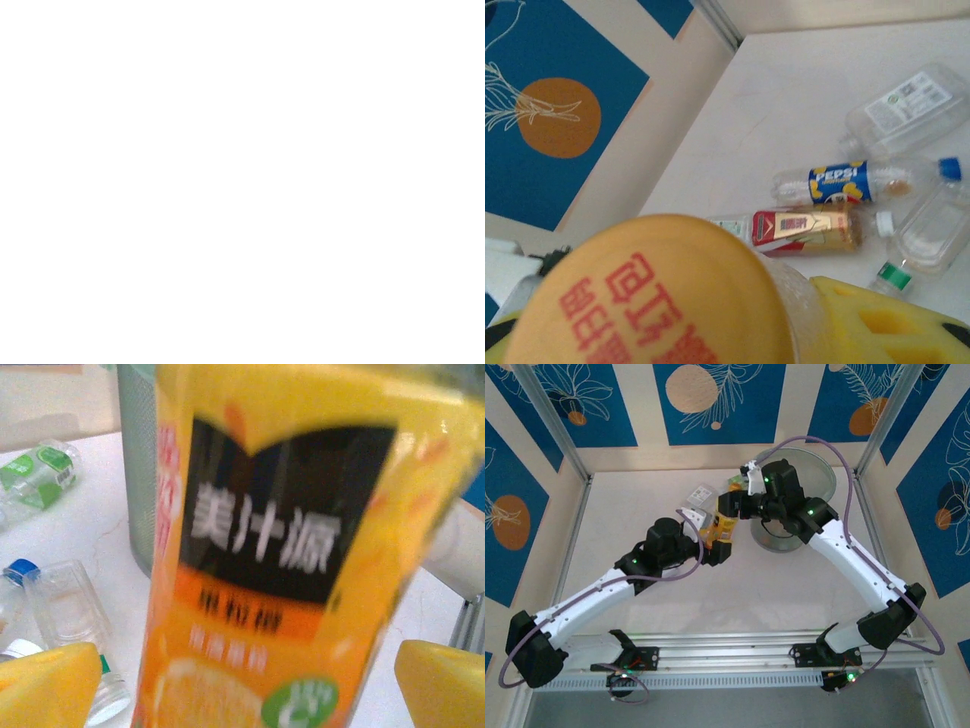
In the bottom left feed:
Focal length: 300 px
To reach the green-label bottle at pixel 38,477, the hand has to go left.
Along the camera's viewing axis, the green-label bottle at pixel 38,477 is 395 millimetres out.
